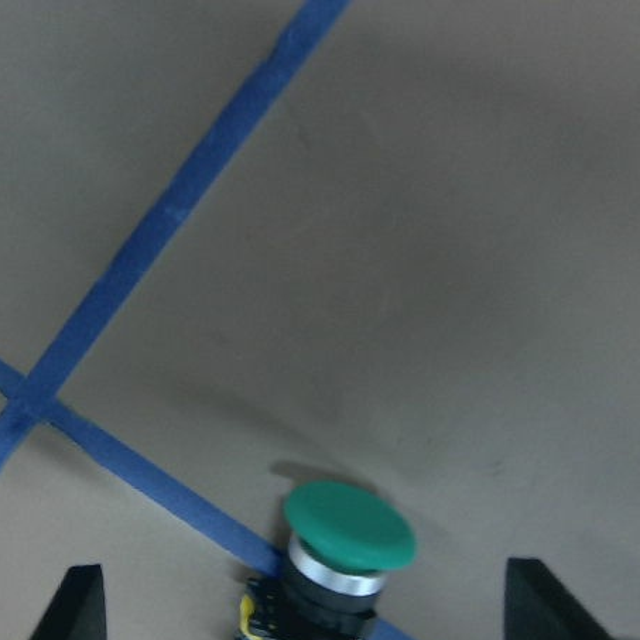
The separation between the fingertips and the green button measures 35 millimetres.
